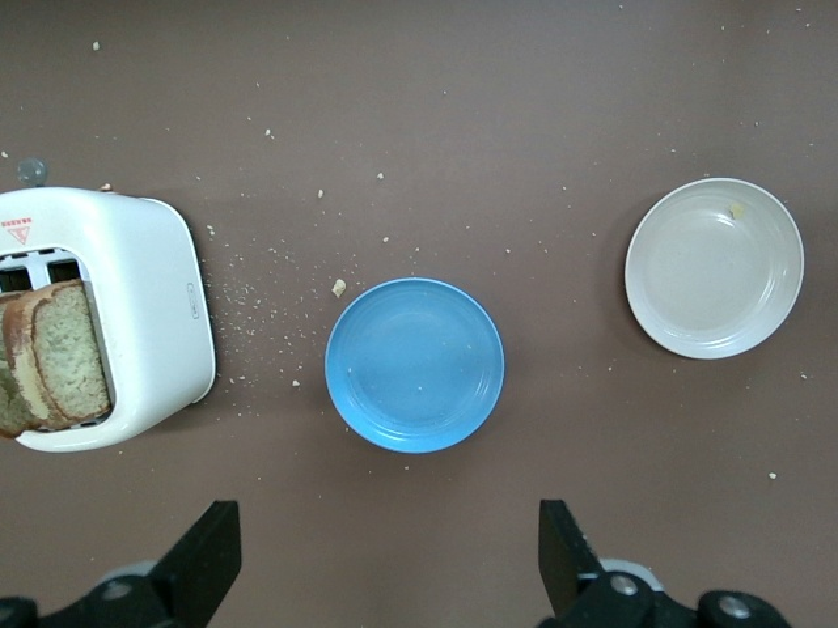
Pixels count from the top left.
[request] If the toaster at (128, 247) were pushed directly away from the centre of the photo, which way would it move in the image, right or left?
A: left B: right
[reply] A
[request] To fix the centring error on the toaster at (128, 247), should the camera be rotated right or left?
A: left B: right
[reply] A
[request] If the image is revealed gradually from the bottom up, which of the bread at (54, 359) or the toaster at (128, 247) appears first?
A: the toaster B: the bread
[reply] B
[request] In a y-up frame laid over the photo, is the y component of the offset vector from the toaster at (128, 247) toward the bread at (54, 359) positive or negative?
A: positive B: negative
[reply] B
